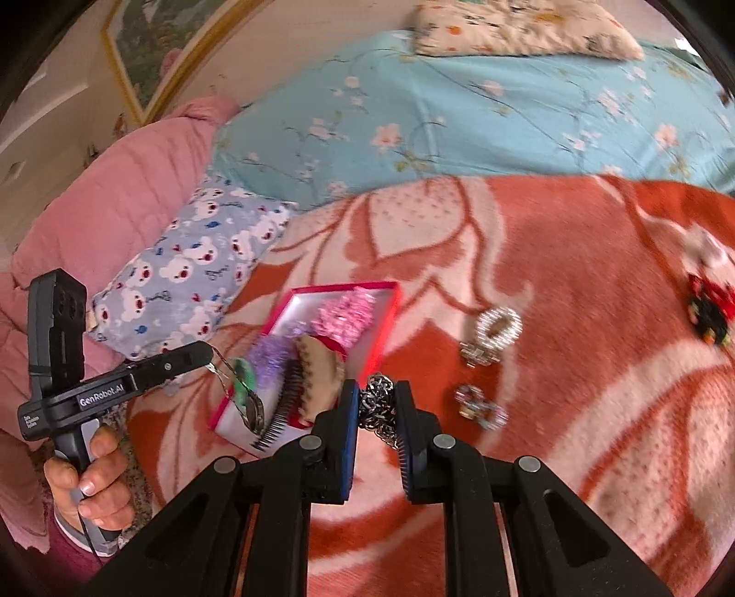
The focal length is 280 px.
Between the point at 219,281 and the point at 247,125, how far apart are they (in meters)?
0.422

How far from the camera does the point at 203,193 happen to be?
600mm

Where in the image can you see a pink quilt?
[115,193]

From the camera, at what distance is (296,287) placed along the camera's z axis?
496mm

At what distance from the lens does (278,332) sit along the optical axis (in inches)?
18.11

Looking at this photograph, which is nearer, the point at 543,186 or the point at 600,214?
the point at 600,214

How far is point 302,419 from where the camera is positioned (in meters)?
0.300

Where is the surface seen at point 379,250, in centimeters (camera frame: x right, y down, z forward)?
(1.2, -11.6, 50.2)

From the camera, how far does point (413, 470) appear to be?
0.227 ft

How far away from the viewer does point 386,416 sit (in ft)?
0.370

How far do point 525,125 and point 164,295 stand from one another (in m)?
0.763

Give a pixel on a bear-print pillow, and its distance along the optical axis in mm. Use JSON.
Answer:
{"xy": [202, 271], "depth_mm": 526}

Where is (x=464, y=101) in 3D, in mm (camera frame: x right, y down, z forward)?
(159, -374, 371)

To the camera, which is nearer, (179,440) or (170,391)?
(179,440)

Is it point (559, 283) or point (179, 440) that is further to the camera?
point (179, 440)

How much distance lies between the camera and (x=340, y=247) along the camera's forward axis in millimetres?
552

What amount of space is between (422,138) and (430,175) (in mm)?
79

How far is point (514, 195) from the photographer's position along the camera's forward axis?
0.401 metres

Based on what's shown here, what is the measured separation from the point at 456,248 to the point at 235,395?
0.414 meters
